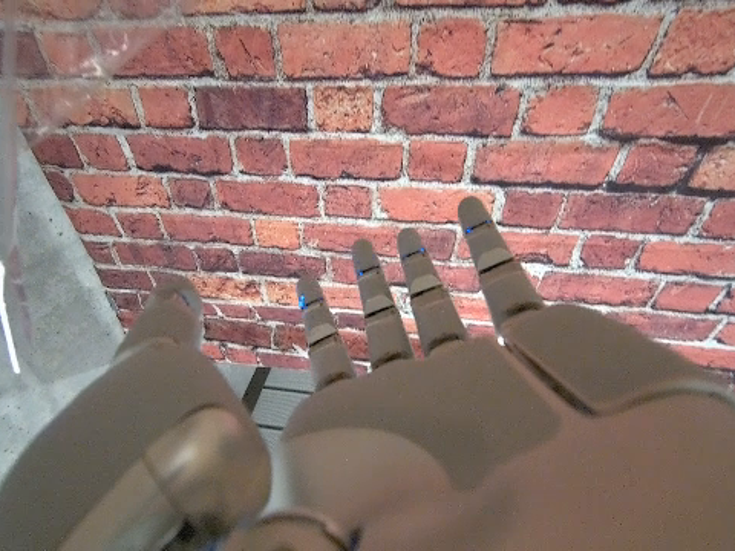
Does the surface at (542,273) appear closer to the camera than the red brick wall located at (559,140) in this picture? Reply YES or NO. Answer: NO
